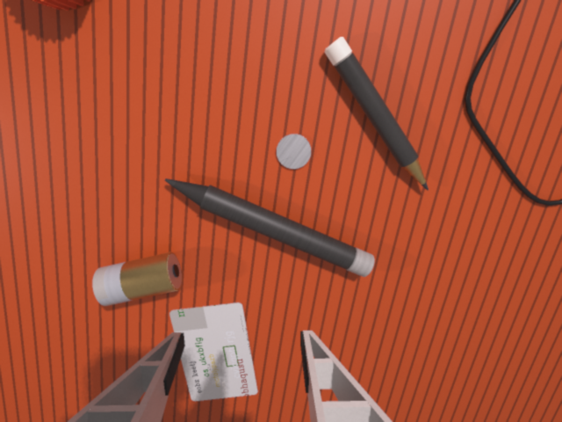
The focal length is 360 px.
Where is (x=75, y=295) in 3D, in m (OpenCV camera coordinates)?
(-0.148, 0.061, 0.262)

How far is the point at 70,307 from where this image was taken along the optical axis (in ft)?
0.87

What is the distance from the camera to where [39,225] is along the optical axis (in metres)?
0.24

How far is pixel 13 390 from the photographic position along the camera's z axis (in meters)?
0.29

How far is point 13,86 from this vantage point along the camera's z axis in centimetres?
21.5

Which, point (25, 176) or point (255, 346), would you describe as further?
point (255, 346)

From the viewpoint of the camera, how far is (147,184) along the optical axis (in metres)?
0.24

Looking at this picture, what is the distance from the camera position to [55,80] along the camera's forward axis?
0.705 ft

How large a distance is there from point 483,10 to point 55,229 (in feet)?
0.98

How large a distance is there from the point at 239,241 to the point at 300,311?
0.07 m

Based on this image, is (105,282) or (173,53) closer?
(173,53)

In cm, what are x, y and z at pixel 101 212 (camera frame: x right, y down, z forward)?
(-11.9, 0.1, 24.2)

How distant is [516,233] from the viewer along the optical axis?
0.831 ft

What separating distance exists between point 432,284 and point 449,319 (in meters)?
0.04

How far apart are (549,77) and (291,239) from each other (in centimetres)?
18.5

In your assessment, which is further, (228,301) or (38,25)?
(228,301)

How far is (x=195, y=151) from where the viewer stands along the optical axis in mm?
230
